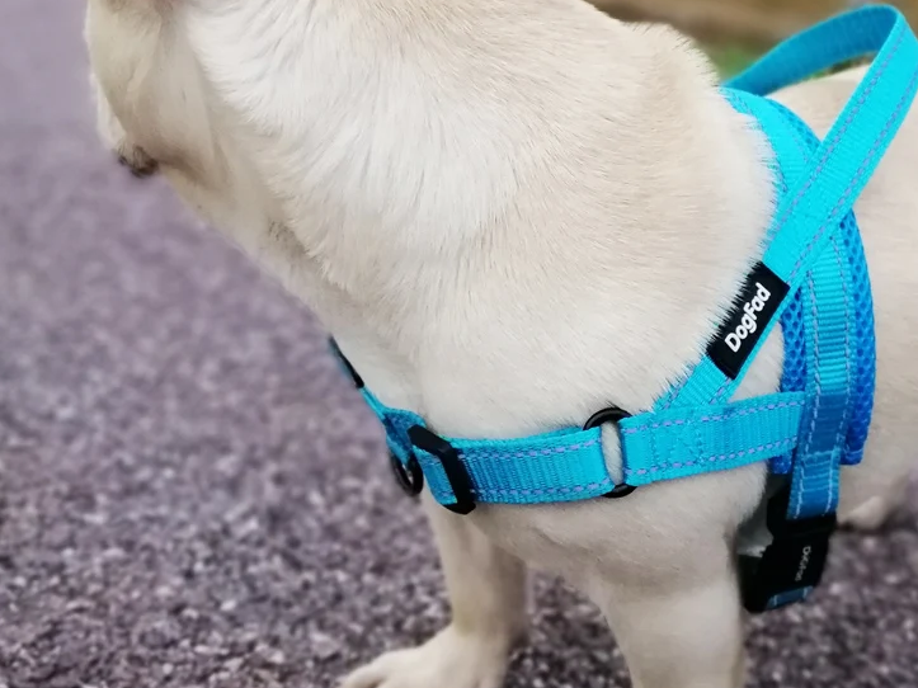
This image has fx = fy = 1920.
I need the width of the harness webbing strap @ (584, 448). In inches, please.
0.9
